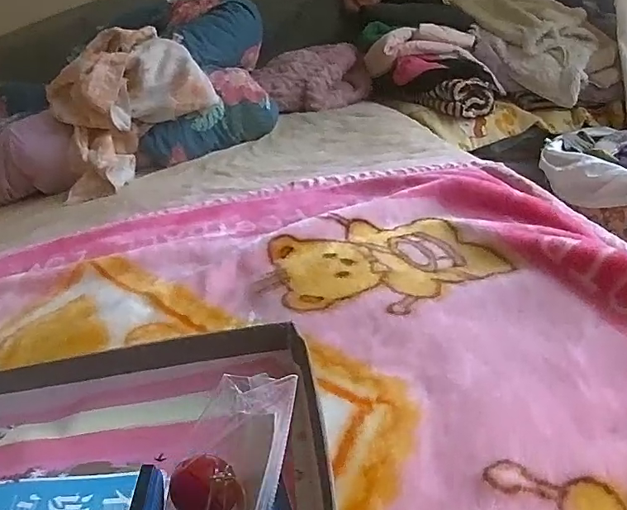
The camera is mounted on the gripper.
Which of these is closer to the viewer: the pink bear blanket seen at 587,410 or the spot at pixel 306,123? Answer in JSON.

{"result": "pink bear blanket seen at 587,410"}

Can you estimate how far the pink bear blanket seen at 587,410 is from the spot at pixel 445,460, in centimetres? Roughly is fine. Answer in JSON.

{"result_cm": 9}

When you look at this photo, can you tell me which of the two, the spot at pixel 601,264 or the spot at pixel 562,59, is positioned farther away from the camera that took it? Answer in JSON.

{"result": "spot at pixel 562,59"}

